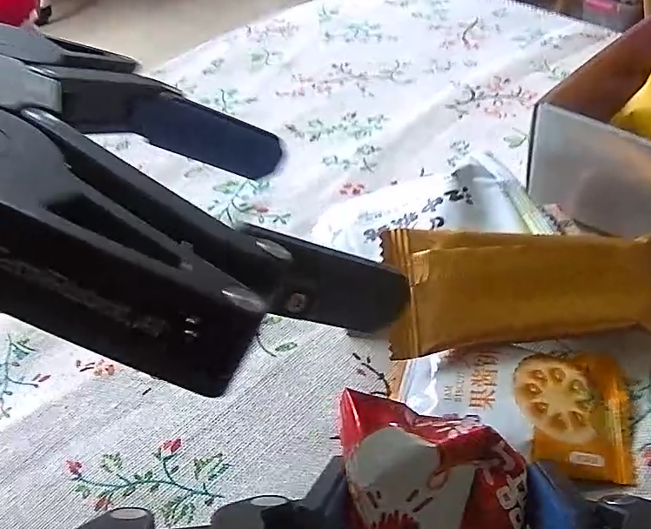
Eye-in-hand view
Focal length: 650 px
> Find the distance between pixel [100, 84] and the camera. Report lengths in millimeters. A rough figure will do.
~176 millimetres
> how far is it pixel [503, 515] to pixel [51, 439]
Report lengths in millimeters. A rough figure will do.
~154 millimetres
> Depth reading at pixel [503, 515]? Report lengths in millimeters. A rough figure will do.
~117 millimetres
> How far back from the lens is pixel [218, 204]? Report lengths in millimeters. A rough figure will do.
~297 millimetres
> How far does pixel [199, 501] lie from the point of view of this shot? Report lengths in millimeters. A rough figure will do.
~179 millimetres
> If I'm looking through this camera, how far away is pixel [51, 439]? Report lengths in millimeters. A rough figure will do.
~201 millimetres
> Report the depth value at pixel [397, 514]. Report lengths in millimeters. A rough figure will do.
~118 millimetres
